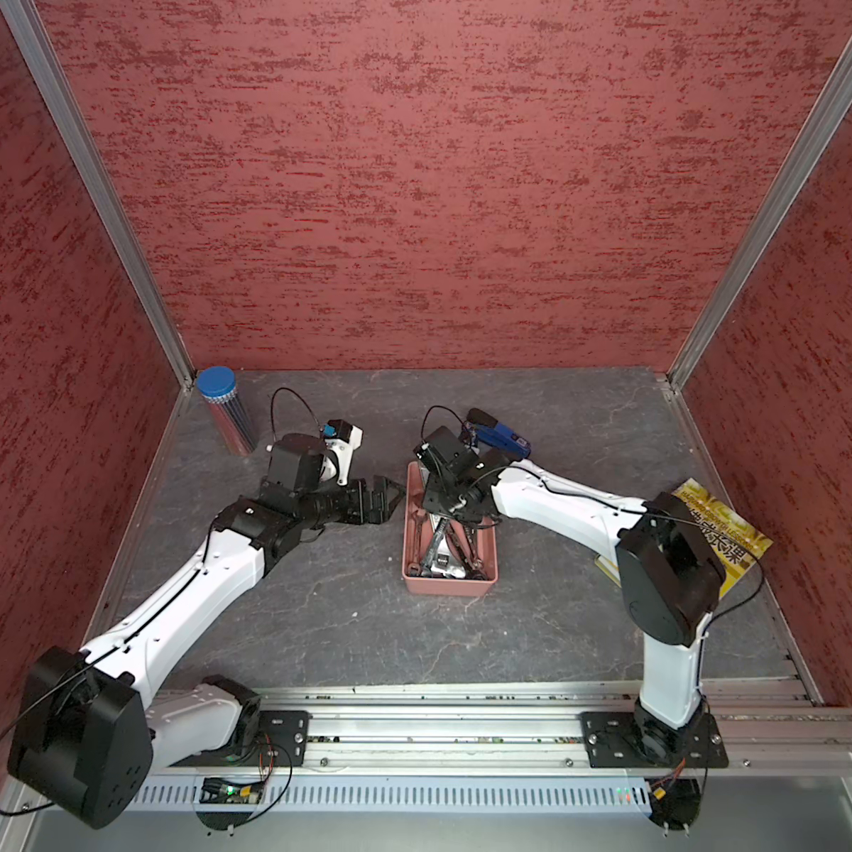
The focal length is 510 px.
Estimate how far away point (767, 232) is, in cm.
96.4
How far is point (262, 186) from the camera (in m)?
0.914
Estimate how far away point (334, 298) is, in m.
1.101
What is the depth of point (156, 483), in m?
1.090
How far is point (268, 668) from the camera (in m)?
0.822
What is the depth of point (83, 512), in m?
0.883
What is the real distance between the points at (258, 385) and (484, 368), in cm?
54.5
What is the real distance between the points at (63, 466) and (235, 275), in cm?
48.3
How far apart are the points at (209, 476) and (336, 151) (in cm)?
66.2
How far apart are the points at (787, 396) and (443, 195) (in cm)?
71.3
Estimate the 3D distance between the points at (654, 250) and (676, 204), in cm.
9.7
